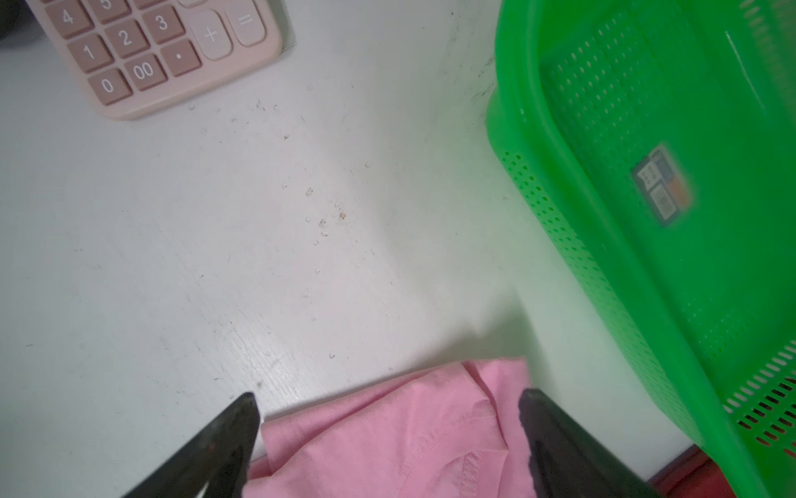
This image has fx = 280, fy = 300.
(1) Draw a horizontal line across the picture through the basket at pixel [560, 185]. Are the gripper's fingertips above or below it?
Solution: below
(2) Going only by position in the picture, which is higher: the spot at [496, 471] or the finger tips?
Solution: the finger tips
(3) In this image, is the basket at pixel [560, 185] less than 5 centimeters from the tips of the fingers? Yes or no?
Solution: no
